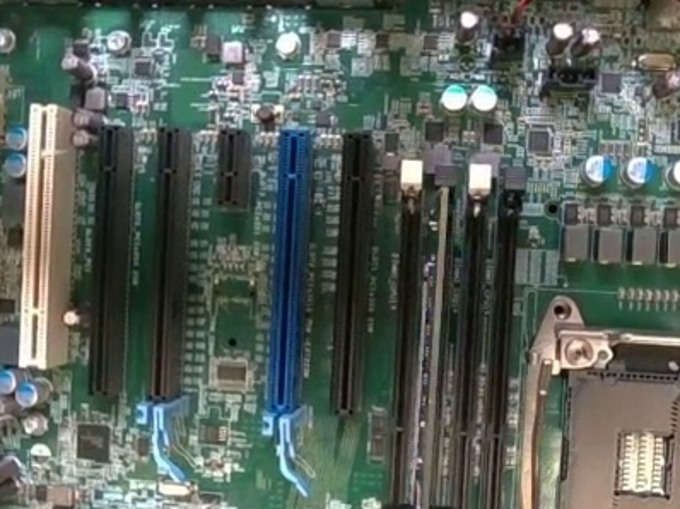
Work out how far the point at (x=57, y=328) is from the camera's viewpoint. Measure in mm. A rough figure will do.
226 mm

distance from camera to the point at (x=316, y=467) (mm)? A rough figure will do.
223 mm

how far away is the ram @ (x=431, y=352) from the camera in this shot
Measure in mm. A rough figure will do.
214 mm

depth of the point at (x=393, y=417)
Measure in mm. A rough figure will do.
218 mm

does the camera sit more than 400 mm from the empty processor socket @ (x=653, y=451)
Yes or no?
No

